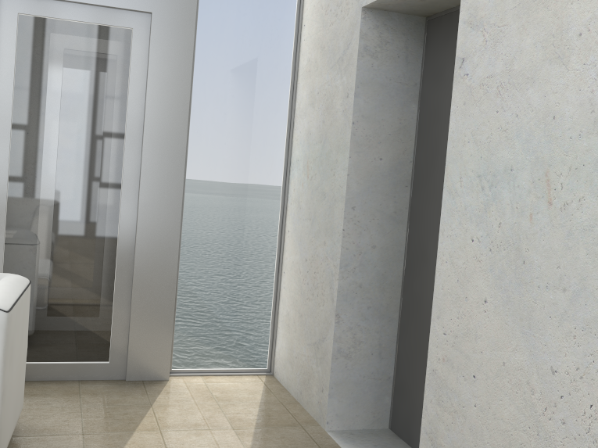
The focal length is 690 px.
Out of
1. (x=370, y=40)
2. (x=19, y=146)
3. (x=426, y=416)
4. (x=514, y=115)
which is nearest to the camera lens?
(x=514, y=115)

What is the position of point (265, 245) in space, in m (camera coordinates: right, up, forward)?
(-0.21, -0.13, 4.29)

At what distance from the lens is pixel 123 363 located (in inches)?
157

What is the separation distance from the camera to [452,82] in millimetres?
3209

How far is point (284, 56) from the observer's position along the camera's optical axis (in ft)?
13.8

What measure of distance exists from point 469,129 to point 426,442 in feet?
3.78

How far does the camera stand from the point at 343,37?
11.6 feet

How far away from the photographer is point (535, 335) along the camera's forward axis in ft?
6.74

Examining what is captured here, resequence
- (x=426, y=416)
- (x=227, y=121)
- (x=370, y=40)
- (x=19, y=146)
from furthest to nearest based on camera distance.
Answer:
(x=227, y=121)
(x=19, y=146)
(x=370, y=40)
(x=426, y=416)

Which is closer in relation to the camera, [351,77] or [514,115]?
[514,115]

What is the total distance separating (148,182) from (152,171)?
0.07 meters

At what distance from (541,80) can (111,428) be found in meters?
2.44

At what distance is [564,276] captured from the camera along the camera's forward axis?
195cm

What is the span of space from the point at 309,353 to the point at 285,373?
0.43m

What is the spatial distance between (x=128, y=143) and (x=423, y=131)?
64.2 inches

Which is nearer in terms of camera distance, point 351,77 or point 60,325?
point 351,77

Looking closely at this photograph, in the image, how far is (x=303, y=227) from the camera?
3971 mm

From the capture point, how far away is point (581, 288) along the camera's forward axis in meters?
1.89

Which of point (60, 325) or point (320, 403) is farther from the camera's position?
point (60, 325)

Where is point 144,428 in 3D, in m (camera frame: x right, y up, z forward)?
(-0.74, -0.98, 3.31)

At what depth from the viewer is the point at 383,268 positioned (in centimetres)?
353

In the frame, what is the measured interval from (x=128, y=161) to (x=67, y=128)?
1.23 ft

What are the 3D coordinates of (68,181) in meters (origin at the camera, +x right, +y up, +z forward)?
(-1.28, 0.23, 3.79)
